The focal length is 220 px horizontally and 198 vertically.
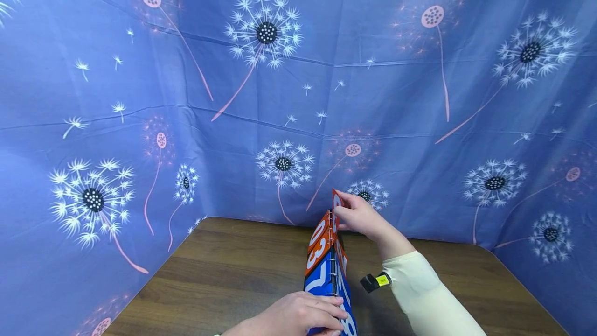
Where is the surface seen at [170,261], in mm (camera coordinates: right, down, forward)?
(-361, 305, 639)

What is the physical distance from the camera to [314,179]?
673 mm

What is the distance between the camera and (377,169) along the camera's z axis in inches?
25.14

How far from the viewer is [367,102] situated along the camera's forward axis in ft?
1.826

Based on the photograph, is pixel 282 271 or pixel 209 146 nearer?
pixel 282 271

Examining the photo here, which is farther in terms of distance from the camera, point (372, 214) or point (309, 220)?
point (309, 220)

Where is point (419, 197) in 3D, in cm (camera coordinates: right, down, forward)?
(39.4, 10.0, 67.5)

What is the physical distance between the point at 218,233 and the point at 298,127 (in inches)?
19.44

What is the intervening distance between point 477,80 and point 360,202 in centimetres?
44.9

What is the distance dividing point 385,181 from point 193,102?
618mm

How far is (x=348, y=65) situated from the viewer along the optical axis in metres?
0.524

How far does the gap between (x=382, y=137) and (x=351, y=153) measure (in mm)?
94

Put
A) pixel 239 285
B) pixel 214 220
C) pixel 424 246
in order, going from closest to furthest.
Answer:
pixel 239 285 → pixel 424 246 → pixel 214 220

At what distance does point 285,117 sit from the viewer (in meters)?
0.603

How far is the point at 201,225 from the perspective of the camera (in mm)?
813

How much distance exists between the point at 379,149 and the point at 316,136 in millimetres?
181

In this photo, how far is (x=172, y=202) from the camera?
1.996 ft

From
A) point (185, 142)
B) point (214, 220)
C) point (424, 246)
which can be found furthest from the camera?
point (214, 220)

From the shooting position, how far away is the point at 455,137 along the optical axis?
0.589 m

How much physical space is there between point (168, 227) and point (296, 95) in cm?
54.8

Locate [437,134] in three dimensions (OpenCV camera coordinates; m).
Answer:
(0.389, -0.100, 0.581)

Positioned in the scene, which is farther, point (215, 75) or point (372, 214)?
point (215, 75)

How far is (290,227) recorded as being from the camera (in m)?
0.815
